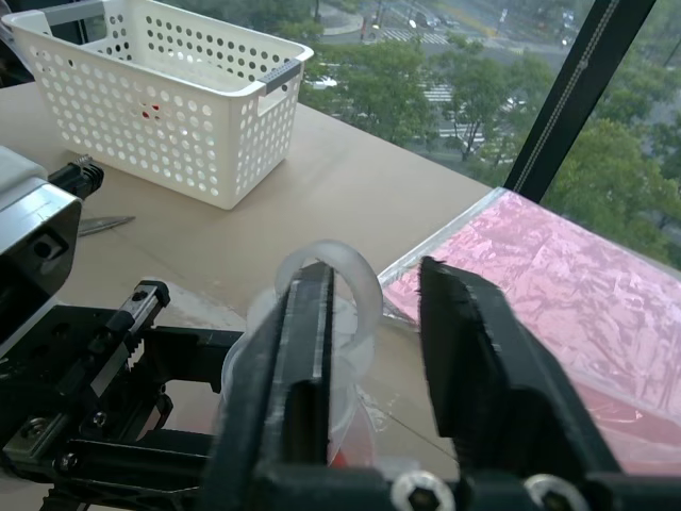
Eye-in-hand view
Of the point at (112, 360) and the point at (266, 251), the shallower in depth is the point at (112, 360).
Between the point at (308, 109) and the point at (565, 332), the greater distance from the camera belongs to the point at (308, 109).
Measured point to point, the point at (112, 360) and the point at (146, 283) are 1.7 inches apart.
